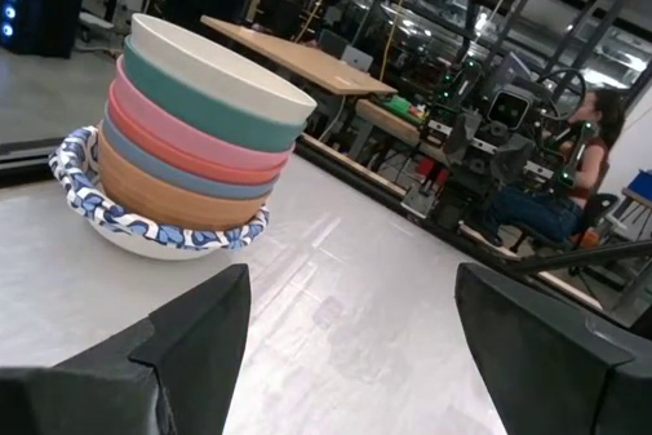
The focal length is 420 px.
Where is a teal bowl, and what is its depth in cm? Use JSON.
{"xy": [209, 115], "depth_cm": 28.8}
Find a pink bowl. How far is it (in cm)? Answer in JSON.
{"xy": [180, 136], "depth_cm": 29.6}
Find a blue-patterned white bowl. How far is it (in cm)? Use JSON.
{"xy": [169, 242], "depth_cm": 32.0}
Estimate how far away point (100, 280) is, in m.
0.322
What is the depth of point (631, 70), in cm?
413.0
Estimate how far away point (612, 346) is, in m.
0.063
